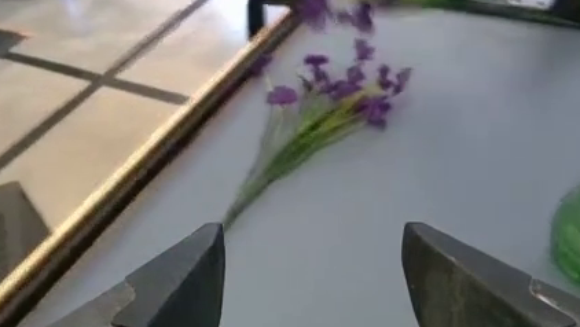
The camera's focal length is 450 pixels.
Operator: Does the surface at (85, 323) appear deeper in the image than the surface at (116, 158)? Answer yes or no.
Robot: no
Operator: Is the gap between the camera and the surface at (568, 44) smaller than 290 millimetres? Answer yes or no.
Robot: no
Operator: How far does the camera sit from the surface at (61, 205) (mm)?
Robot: Roughly 1557 millimetres from the viewpoint.
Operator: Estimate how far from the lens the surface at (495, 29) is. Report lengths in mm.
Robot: It's roughly 648 millimetres from the lens.
